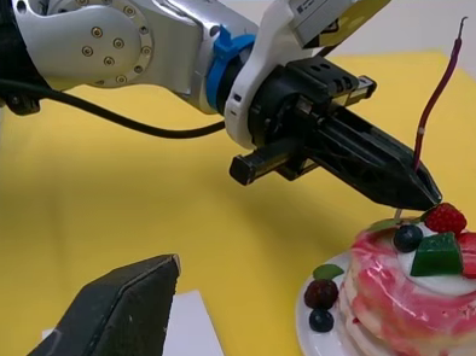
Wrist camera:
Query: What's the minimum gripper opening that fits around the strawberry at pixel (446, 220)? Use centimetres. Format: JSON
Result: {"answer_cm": 1.6}
